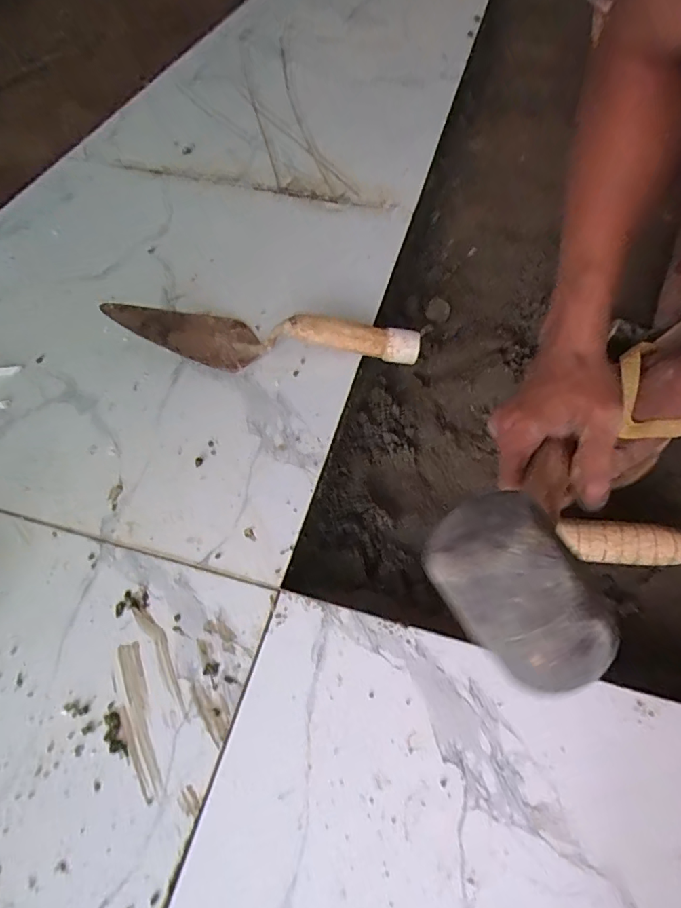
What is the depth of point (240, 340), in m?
0.452
